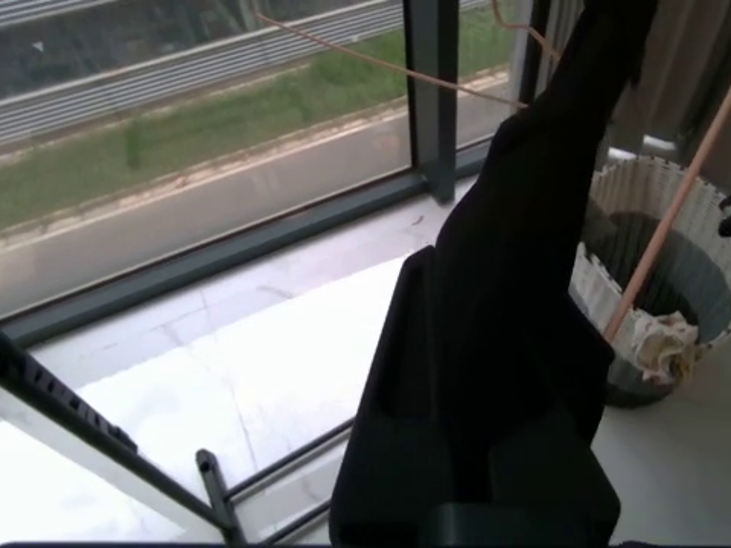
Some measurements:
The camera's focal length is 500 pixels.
The point at (390, 60) sits 1417 mm from the camera.
The segment joining the point at (638, 484) and the point at (657, 405) has a length of 209 mm.
The z-distance from the camera to the point at (201, 125) is 1311 mm.
The direct distance between the point at (626, 423) and the point at (201, 125) works out to 1293 mm.
Relative to the camera, the point at (657, 405) sits at a depth of 1172 mm.
Looking through the camera, the point at (638, 484) is about 1067 mm away.
